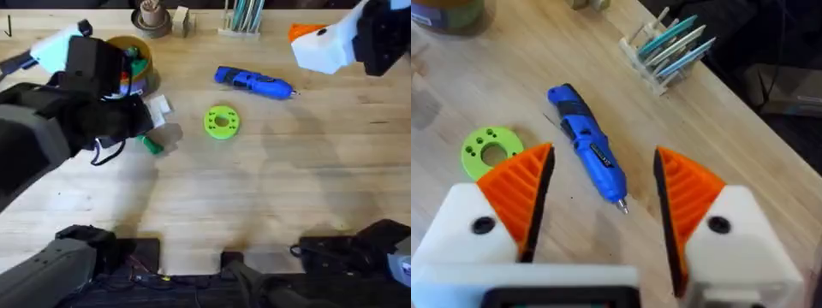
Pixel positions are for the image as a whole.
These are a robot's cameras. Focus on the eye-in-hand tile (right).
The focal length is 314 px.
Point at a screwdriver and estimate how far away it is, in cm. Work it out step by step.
Location: (589, 154)
Edge pixels: (557, 85), (626, 206)
Size in pixels = √((626 - 557)² + (206 - 85)²) = 139 px
Real size ≈ 21.9 cm
Depth = focal length × real size / size in pixels = 314 × 21.9 / 139 = 49.5 cm
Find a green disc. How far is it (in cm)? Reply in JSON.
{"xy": [490, 151], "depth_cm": 47.0}
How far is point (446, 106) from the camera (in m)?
0.471
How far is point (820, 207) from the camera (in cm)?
61.8
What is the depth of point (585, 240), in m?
0.475
